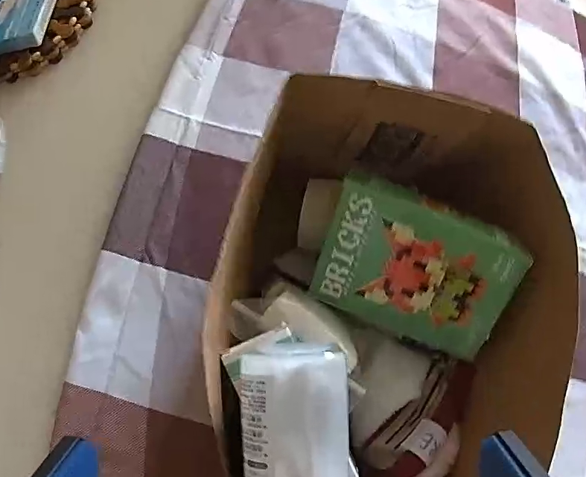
Question: How far away does the checked cloth at [375, 6] sit from the point where this was shot? Round it. Use a full sentence.
Answer: The camera's distance to the checked cloth at [375, 6] comes out to 46 centimetres.

Question: Distance between the packed cardboard box at [538, 252] and the checked cloth at [375, 6] please
Round it. Use a full sentence.
Answer: The checked cloth at [375, 6] lies at a distance from the packed cardboard box at [538, 252] of about 35 centimetres.

Question: Please estimate how far pixel [24, 203] lies from pixel [528, 248]. Round it. Use a full sentence.
Answer: The direct distance between pixel [24, 203] and pixel [528, 248] works out to 39 centimetres.

Question: Camera-to-packed cardboard box at [538, 252] range? Round it. Use a full sentence.
Answer: Measured from the camera, the packed cardboard box at [538, 252] is 23 centimetres away.

Question: Next, the distance between pixel [579, 86] and pixel [225, 27]. Round it. Use a full sentence.
Answer: Pixel [579, 86] and pixel [225, 27] are 42 centimetres apart.

Question: Tell me the distance from the viewpoint to pixel [31, 230]. Round it. Use a full sentence.
Answer: The scene depth at pixel [31, 230] is 35 centimetres.

